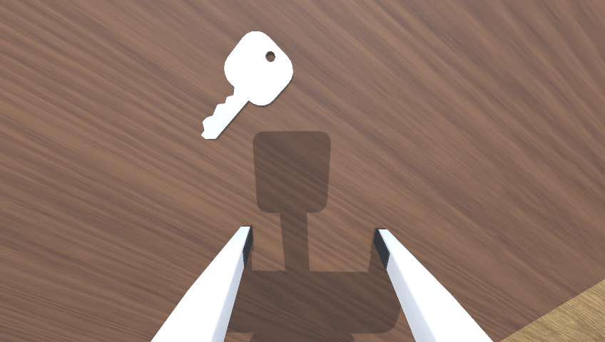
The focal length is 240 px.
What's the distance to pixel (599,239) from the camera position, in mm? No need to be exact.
143 mm
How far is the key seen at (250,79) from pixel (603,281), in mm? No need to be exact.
2169 mm
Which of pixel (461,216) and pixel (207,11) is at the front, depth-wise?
pixel (207,11)
